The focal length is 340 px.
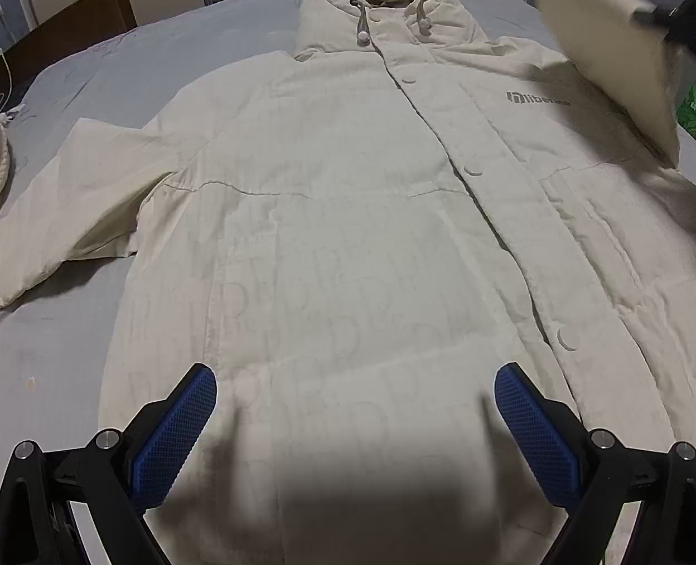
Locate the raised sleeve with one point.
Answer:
(603,37)

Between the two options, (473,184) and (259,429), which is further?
(473,184)

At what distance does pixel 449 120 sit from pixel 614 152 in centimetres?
17.2

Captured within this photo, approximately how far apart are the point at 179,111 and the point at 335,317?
0.280 meters

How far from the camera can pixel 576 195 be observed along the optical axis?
0.210 metres

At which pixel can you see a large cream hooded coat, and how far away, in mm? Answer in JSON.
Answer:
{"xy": [357, 198], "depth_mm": 217}

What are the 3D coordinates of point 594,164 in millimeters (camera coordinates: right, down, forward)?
(214, -101, 230)

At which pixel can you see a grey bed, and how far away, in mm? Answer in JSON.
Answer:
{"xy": [145, 64], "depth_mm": 477}

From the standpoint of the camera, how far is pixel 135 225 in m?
0.223

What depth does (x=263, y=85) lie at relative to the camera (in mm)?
301

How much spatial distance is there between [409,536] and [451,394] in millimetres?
60

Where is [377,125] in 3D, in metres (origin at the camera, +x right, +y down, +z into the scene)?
(0.024, -0.131, 0.264)

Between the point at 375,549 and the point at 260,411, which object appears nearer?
the point at 375,549

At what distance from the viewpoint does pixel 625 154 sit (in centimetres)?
23.7

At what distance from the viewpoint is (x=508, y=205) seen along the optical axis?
20.7 cm

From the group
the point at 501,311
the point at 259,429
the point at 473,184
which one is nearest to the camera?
the point at 259,429

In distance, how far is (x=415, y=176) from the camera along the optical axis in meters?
0.229

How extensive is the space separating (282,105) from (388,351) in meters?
0.248

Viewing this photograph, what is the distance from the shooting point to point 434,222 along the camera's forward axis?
202 mm

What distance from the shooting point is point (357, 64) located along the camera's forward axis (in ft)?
1.041
